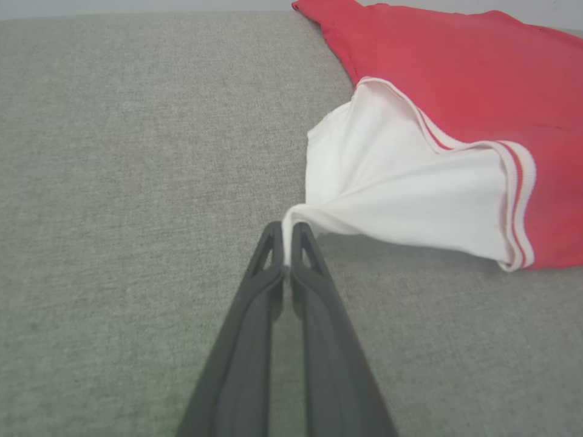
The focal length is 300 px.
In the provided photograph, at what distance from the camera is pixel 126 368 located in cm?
11.0

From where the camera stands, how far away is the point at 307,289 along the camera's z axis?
76mm

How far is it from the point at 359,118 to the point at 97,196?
146 millimetres

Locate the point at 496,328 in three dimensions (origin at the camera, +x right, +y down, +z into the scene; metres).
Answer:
(0.092, 0.049, 0.130)

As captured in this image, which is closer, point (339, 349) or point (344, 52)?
point (339, 349)

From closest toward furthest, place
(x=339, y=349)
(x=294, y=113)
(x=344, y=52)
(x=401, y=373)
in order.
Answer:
(x=339, y=349), (x=401, y=373), (x=294, y=113), (x=344, y=52)

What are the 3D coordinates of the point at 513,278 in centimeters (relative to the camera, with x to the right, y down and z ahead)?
(11.0, 3.0, 14.2)

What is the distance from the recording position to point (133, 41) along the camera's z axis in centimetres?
24.2

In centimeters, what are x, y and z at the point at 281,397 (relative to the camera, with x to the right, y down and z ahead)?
(-0.4, 6.5, 10.9)

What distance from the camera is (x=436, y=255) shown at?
14.5 cm

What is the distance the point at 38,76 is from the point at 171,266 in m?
0.192

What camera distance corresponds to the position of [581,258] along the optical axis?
0.147 metres

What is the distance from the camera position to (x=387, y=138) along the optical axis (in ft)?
0.540

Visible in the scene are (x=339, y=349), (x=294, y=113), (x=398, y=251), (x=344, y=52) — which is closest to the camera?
(x=339, y=349)

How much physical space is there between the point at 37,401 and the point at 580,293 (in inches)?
9.47

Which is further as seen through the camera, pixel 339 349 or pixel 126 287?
pixel 126 287

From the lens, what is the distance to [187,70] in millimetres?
214

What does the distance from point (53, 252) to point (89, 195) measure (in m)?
0.032

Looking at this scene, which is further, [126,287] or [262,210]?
[262,210]

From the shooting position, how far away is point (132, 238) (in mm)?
135

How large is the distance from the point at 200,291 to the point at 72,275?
0.054m

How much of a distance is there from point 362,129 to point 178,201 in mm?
107

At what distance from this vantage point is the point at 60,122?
0.573 ft
